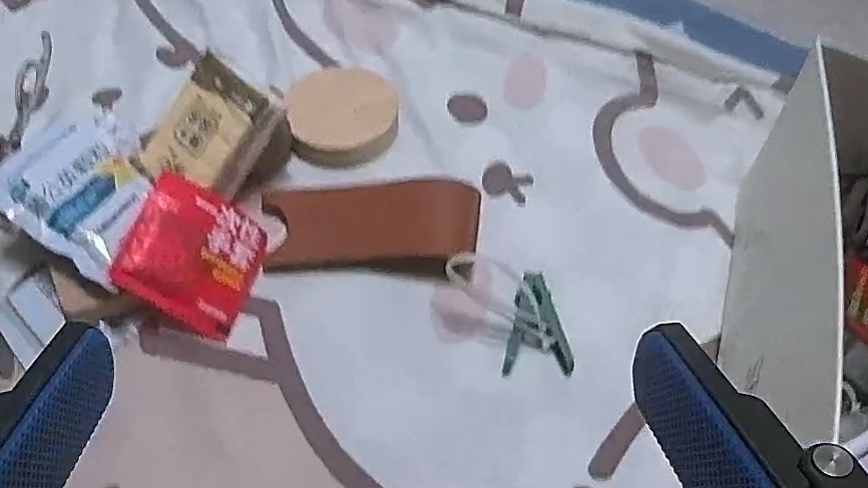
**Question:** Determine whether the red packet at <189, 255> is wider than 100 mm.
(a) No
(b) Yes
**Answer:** (a)

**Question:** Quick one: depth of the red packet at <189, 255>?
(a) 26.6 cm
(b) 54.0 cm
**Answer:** (a)

